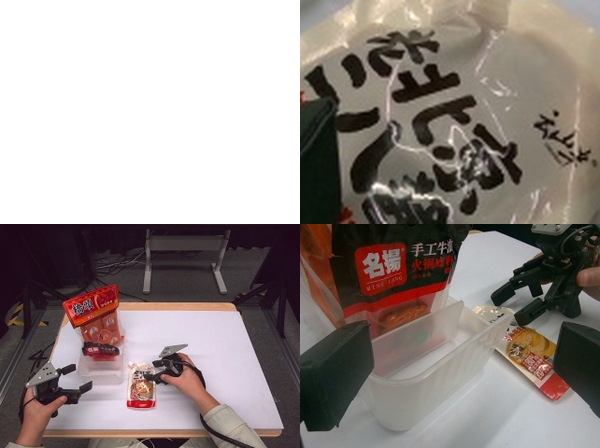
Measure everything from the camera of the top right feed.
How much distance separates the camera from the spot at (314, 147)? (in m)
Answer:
0.081 meters
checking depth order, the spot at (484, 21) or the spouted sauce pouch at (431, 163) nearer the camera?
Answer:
The spouted sauce pouch at (431, 163)
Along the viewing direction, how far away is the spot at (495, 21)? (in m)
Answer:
0.130 meters
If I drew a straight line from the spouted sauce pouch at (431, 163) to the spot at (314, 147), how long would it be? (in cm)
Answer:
3.3 centimeters
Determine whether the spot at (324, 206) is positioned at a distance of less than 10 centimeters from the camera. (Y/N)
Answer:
Y
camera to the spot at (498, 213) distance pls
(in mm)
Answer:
102 millimeters
